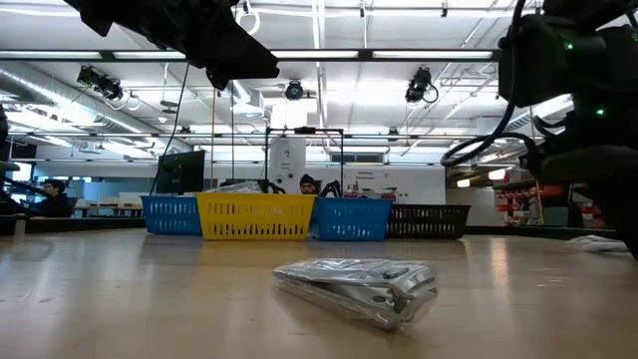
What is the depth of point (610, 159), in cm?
24.2
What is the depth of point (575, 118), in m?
0.318
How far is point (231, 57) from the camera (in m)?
0.346
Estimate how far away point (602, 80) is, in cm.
29.4
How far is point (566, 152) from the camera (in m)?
0.325
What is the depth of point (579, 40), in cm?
27.1
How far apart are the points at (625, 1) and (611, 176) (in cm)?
15.4
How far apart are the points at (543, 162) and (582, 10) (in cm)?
13.9
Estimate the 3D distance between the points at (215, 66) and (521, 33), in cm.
32.2
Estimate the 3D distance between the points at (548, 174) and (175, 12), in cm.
35.0
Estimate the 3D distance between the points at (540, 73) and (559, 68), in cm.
1.3
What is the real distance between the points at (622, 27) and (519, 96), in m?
0.139
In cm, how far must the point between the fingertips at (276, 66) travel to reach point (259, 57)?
2.7
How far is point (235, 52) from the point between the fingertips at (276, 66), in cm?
5.0
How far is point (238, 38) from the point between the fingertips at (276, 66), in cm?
5.0
